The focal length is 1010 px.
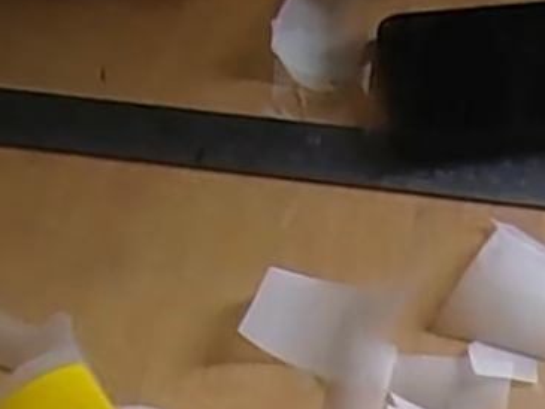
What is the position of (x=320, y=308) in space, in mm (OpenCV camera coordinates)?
(17, 37, 363)

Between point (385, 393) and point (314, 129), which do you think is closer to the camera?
point (385, 393)

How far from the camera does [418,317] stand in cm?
36.3

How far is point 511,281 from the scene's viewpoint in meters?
0.36

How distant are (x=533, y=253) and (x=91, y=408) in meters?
0.17

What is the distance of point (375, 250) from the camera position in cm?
37.9

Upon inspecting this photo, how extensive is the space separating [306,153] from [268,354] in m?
0.09

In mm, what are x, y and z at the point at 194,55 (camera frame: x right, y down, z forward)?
(-34, -66, 449)

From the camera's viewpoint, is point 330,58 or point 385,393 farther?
point 330,58

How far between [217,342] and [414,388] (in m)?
0.07

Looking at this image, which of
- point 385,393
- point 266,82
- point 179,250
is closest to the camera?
point 385,393

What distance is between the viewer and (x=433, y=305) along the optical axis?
364mm

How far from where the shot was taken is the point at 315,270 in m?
0.38

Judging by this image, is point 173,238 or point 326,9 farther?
point 326,9

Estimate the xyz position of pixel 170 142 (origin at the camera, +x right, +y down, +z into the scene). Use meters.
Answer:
(-0.042, -0.026, 0.421)

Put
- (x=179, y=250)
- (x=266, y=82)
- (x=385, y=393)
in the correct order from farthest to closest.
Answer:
(x=266, y=82) > (x=179, y=250) > (x=385, y=393)

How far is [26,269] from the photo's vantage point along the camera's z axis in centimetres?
39.6

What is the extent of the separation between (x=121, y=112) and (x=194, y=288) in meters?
0.09

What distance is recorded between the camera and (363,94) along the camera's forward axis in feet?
1.36

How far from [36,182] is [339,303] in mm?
138

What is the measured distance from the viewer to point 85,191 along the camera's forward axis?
41.3 centimetres

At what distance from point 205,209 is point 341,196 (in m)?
0.05

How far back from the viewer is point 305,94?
0.43 meters
